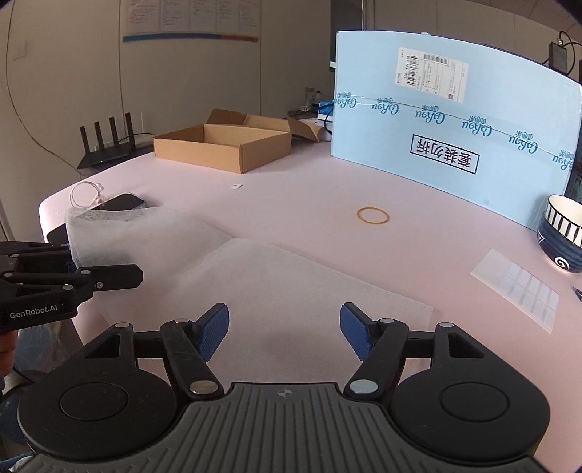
Question: Point x=344, y=28 and point x=394, y=213: which one is nearer to the camera?
1. point x=344, y=28 2. point x=394, y=213
Answer: 2.

Question: Could you figure out which of point x=110, y=114 and point x=262, y=394 is farther away?
1. point x=262, y=394 2. point x=110, y=114
Answer: 2.

Question: How much greater is the camera distance to point x=199, y=116 than to point x=170, y=27?
1. 1.93m 2. 0.53m 3. 0.81m 4. 1.25m
Answer: 2.

Question: Compute the depth of point x=159, y=238 in camera coordinates.
1. 0.17m 2. 0.42m 3. 0.66m 4. 0.27m
Answer: 4.

Question: Compute the norm of the vector from point x=262, y=394 to point x=110, y=114.
1. 1.73m 2. 0.47m 3. 0.90m
Answer: 1.

Question: Distance from point x=170, y=27 to point x=394, y=213?
1. 1.82m 2. 3.44m
Answer: 1.

